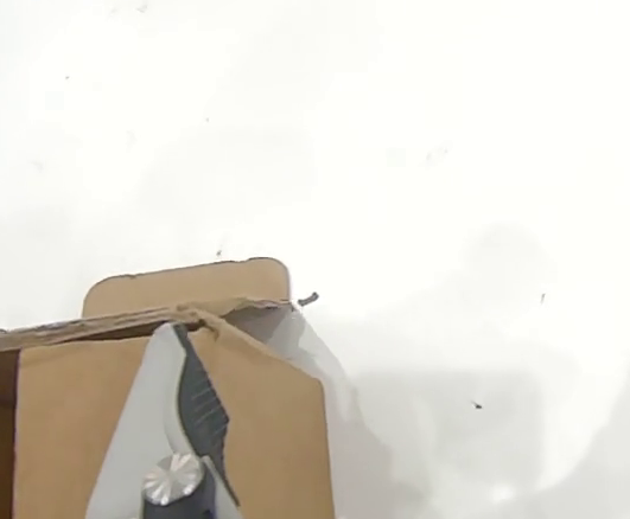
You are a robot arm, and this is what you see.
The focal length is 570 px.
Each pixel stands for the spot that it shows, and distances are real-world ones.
point <57, 209> / point <419, 231> distance ... 15.9 centimetres.
point <484, 152> / point <177, 215> distance ... 13.2 centimetres.
point <151, 116> / point <557, 18> distance ... 19.3 centimetres.
